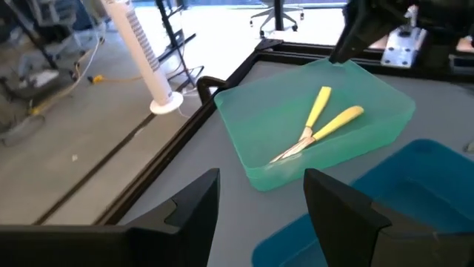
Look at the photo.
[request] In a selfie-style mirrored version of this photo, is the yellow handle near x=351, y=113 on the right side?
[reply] No
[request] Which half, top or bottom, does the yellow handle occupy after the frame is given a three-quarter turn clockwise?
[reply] Top
